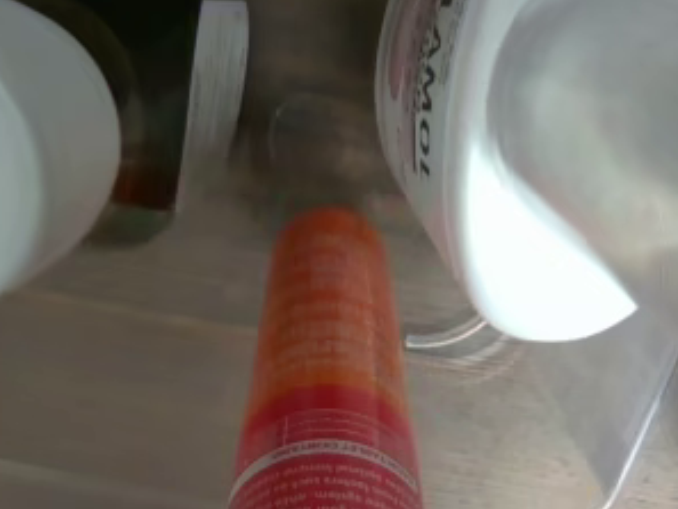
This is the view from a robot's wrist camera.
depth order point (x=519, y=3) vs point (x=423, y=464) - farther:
Point (x=423, y=464).
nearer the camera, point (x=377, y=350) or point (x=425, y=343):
Point (x=377, y=350).
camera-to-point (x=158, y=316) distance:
8 inches.
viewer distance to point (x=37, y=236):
3 inches.
